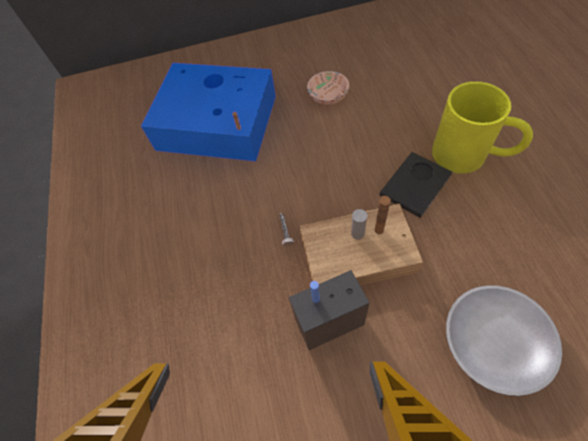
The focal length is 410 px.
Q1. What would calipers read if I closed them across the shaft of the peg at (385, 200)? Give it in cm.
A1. approximately 1.1 centimetres

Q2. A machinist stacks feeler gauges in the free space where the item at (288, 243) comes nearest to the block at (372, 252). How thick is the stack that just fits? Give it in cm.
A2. approximately 1.0 centimetres

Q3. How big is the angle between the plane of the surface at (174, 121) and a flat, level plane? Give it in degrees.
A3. approximately 0 degrees

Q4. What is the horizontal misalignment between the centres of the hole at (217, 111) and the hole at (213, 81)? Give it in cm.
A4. approximately 6.2 centimetres

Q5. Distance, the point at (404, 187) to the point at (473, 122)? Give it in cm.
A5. approximately 10.9 centimetres

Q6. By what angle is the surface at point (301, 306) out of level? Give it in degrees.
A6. approximately 0 degrees

